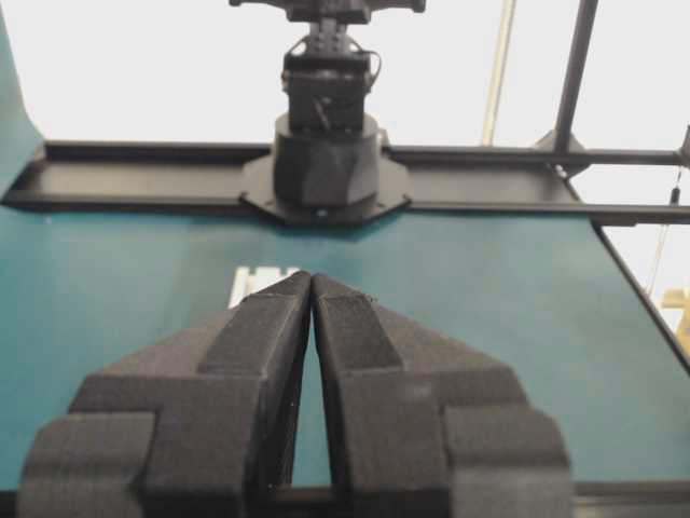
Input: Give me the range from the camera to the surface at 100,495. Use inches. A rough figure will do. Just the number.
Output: 3
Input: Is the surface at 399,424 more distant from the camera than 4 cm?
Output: yes
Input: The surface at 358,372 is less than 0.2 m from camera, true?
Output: yes
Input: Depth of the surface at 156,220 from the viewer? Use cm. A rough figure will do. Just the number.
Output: 80
